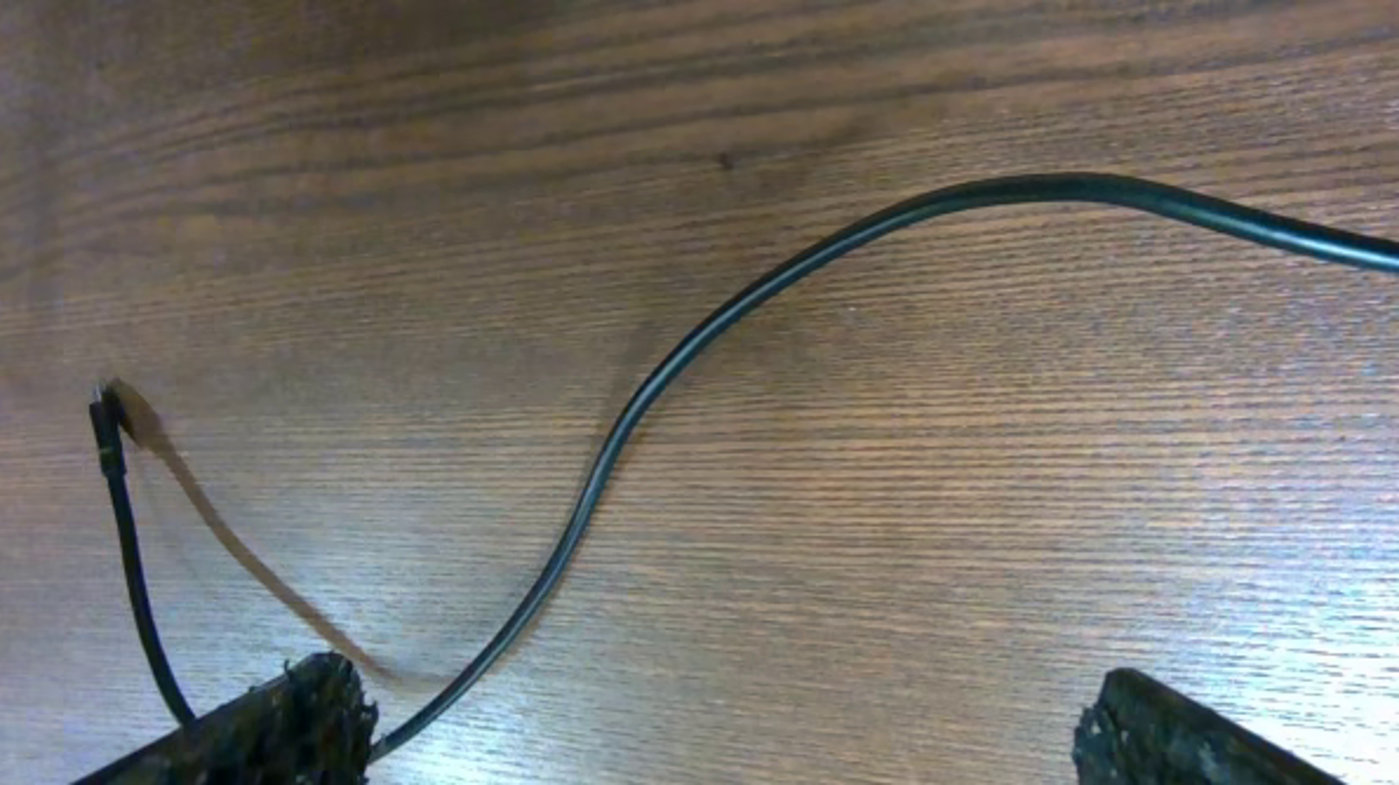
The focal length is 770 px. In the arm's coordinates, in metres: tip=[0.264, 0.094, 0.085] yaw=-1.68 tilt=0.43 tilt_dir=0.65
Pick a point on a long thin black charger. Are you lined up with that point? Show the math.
Long thin black charger: at (1334, 245)
Spot straight below the gripper: (853, 520)
Offset right in the image ≈ 0.092 m
Offset up in the image ≈ 0.063 m
Image right, in the arm's axes = (cos(yaw), sin(yaw)) = (cos(-1.68), sin(-1.68)) = (-0.109, -0.994)
Image up, in the arm's axes = (-sin(yaw), cos(yaw)) = (0.994, -0.109)
Move = offset right * image right + offset up * image up = 0.092 * (-0.109, -0.994) + 0.063 * (0.994, -0.109) = (0.053, -0.098) m
Target = tip + move = (0.264, 0.094) + (0.053, -0.098) = (0.317, -0.004) m
Length of the move = sqrt(0.053^2 + (-0.098)^2) = 0.111 m
Lined up (within 0.02 m)? 0.111 >= 0.02, so no
